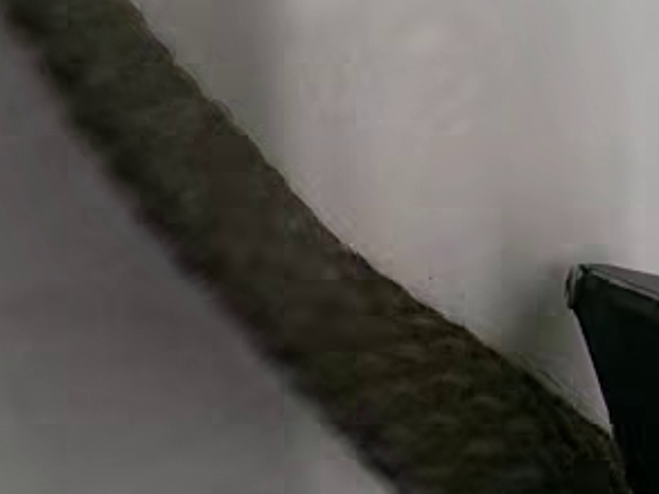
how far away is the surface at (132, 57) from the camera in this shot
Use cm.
9 cm.
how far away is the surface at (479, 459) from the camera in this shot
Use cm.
9 cm.
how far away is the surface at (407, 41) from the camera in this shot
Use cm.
10 cm.
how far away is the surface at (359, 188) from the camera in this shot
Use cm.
10 cm.
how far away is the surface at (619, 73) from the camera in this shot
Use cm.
11 cm.
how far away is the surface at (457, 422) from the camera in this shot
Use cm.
9 cm.
